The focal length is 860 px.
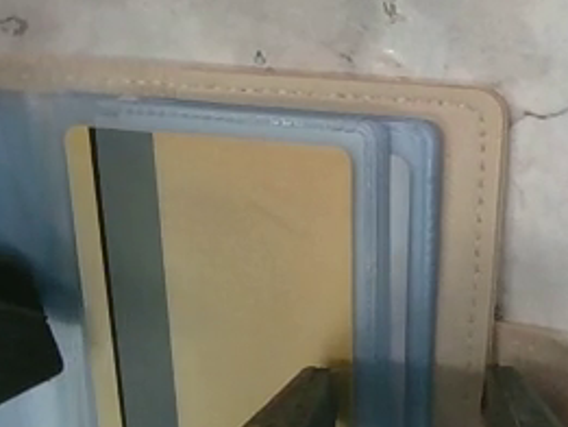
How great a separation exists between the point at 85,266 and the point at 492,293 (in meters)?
0.08

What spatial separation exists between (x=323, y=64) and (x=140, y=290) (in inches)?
2.18

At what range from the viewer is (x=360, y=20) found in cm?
14.4

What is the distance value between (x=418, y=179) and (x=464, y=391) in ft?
0.13

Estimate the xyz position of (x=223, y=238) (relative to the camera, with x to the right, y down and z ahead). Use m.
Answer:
(-0.010, 0.005, 0.158)

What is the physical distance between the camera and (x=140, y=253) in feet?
0.54

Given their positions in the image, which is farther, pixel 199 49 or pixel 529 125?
pixel 199 49

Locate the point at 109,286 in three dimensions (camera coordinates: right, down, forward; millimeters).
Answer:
(-32, 14, 170)

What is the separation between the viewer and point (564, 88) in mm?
132

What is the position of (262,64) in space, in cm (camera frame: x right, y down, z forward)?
(-0.3, -2.6, 15.3)

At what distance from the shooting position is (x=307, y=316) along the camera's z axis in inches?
6.10

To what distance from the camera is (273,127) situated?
15.0cm

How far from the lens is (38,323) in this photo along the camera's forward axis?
16.3 cm

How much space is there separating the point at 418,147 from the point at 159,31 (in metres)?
0.05

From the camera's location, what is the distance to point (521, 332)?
0.473 feet

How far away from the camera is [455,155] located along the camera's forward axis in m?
0.14

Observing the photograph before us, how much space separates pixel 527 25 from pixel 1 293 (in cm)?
10.7

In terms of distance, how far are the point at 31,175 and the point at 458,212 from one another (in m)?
0.08

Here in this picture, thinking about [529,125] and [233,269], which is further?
[233,269]

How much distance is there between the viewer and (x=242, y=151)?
0.15 metres
